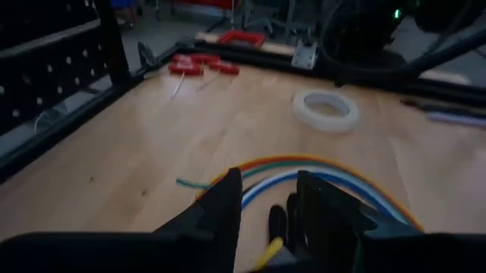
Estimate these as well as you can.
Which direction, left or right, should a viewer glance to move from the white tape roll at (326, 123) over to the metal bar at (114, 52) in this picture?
left
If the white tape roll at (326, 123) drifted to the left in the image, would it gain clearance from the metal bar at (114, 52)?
no
